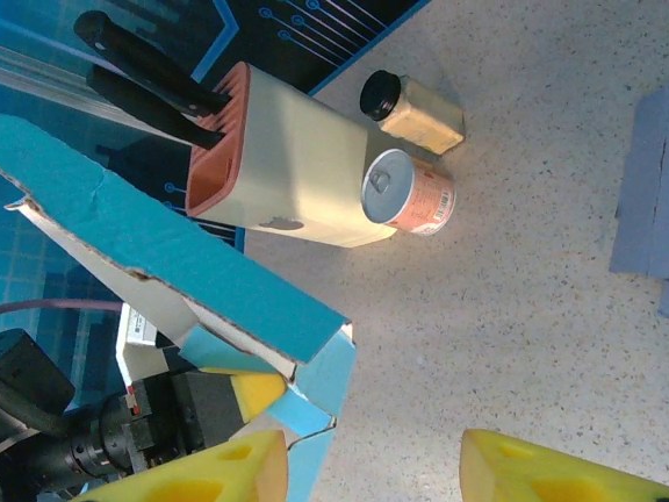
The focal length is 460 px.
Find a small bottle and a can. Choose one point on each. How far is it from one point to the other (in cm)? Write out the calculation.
Small bottle: pixel (417, 110), depth ~ 41.4 cm
Can: pixel (409, 192), depth ~ 42.1 cm
Difference in the image plane ~ 7.3 cm
Depth difference = 42.1 - 41.4 = 0.7 cm
Total distance = sqrt(difference in the image plane**2 + depth difference**2) = sqrt(7.3**2 + 0.7**2) = 7.3 cm
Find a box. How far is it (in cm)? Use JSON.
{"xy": [167, 250], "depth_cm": 12.0}
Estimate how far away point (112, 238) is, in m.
0.115
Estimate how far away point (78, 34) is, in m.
0.357
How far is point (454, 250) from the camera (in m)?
0.448
